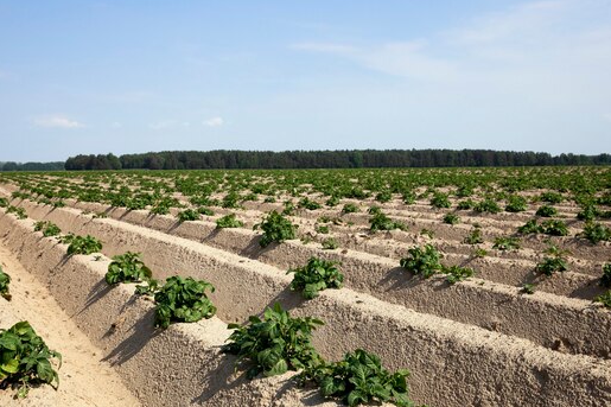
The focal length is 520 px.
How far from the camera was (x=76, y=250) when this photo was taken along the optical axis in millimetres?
14396

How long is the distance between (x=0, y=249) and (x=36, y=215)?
363 inches

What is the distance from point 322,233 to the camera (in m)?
15.7

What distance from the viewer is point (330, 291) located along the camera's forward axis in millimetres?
9993

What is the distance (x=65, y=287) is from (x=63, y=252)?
2.03 m

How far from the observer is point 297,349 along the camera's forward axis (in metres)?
6.83

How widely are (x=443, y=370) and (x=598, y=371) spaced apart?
1956mm

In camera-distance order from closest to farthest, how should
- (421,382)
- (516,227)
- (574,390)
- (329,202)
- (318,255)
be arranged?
(574,390) → (421,382) → (318,255) → (516,227) → (329,202)

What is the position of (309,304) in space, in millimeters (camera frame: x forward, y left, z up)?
(9836, -62, -1877)

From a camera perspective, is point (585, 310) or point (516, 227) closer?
point (585, 310)

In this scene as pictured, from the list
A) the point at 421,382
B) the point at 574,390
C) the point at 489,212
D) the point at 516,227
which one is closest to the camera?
the point at 574,390

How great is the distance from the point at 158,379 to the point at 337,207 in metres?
16.4

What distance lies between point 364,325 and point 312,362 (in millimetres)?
2144

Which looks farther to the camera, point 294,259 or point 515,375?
point 294,259

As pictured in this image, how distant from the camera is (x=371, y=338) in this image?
860 centimetres

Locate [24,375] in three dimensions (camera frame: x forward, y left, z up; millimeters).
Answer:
(6859, 3711, -2270)

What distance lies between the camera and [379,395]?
574cm

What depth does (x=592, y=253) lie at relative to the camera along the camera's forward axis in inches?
526

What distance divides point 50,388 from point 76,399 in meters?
0.39

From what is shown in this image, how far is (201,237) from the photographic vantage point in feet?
58.9

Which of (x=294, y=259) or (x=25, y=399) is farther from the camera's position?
(x=294, y=259)

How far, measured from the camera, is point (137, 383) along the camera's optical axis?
27.8ft

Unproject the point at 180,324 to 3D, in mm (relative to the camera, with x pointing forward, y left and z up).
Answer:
(8592, 2045, -1984)
